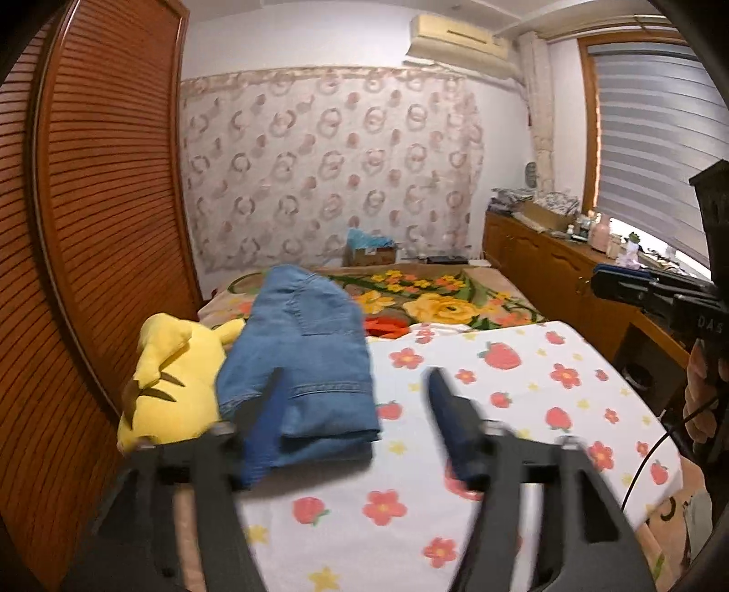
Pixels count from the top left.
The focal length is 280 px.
quick q: pixel x=514, y=403 under 20 cm from the cam?
A) Yes
B) No
Answer: B)
Pixel x=514, y=403 to pixel x=485, y=376, how far?
A) 2 cm
B) 13 cm
C) 7 cm
D) 4 cm
Answer: C)
Of pixel x=485, y=376 and pixel x=333, y=194, is the latter farther from the camera?
A) No
B) Yes
Answer: B)
Guess how far pixel x=572, y=294 is from the lens.
A) 1047 cm
B) 133 cm
C) 265 cm
D) 526 cm
Answer: B)
